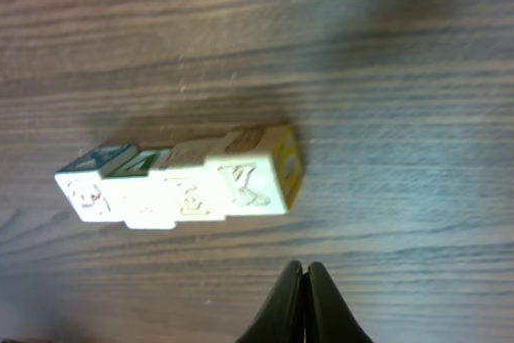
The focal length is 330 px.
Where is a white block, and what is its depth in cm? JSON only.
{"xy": [78, 176], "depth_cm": 15.8}
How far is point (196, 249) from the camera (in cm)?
21.3
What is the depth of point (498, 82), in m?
0.12
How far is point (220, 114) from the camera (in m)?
0.16
